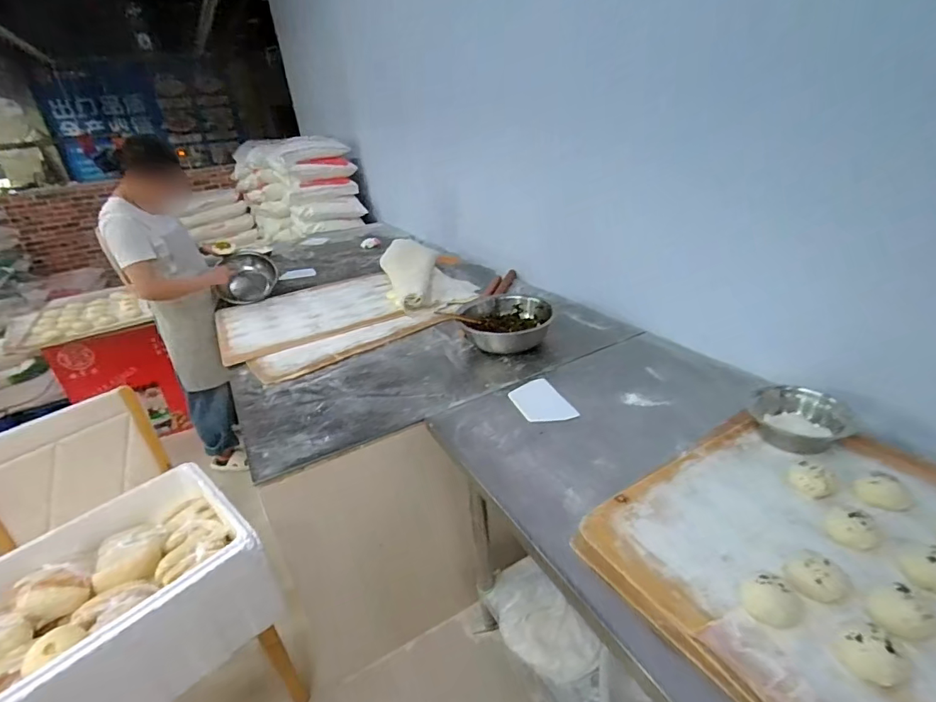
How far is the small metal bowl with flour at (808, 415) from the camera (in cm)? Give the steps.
Edge pixels: (749, 405), (856, 431)
True size ≈ 22.3 cm
Size in the image = √((856 − 749)² + (431 − 405)²) = 110 px
Focal length ≈ 470 px
Depth = focal length × true size / size in the image = 470 × 22.3 / 110 = 95.3 cm
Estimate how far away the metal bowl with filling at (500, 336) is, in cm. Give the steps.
Edge pixels: (460, 314), (553, 314)
True size ≈ 29.6 cm
Size in the image = 553 − 460 = 93 px
Depth = focal length × true size / size in the image = 470 × 29.6 / 93 = 149.6 cm
